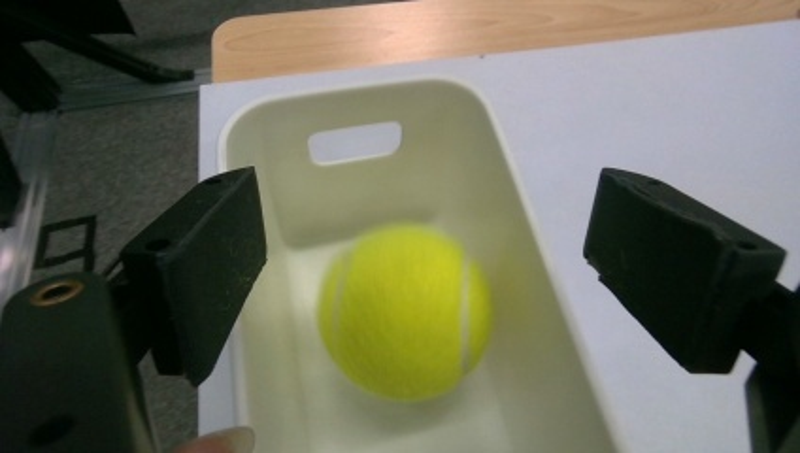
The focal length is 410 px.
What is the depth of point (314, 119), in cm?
17.0
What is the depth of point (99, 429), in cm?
4.5
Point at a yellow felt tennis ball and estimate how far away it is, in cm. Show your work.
Position in the image: (406, 310)
Endpoints: (345, 253), (465, 373)
Apparent span = sqrt((465 - 345)**2 + (373 - 253)**2) = 170 px
Actual span ~ 6.8 cm
Depth = focal length * actual span / apparent span = 410 * 6.8 / 170 = 16.4 cm
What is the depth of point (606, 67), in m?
0.308
